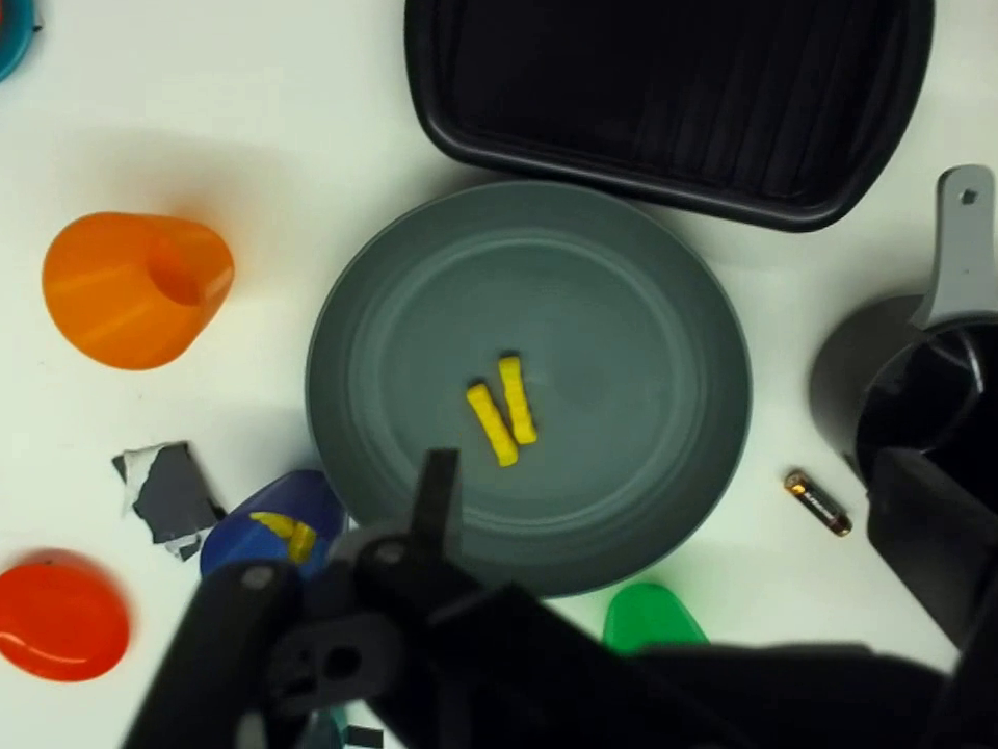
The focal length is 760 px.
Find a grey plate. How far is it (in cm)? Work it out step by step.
Location: (595, 313)
Endpoints: (332, 290), (734, 471)
Apparent size = sqrt((734 - 332)^2 + (471 - 290)^2) = 441 px
Real size ≈ 24.6 cm
Depth = focal length * real size / apparent size = 760 * 24.6 / 441 = 42.4 cm
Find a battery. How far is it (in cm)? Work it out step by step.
Location: (818, 502)
Endpoints: (787, 473), (850, 531)
Apparent size = sqrt((850 - 787)^2 + (531 - 473)^2) = 86 px
Real size ≈ 5.3 cm
Depth = focal length * real size / apparent size = 760 * 5.3 / 86 = 46.8 cm
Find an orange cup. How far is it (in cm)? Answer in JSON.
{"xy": [132, 286], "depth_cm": 42.7}
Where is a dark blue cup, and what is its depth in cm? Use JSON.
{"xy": [246, 525], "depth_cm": 40.8}
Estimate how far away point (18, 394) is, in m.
0.47
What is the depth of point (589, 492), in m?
0.47
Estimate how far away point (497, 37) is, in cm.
39.3
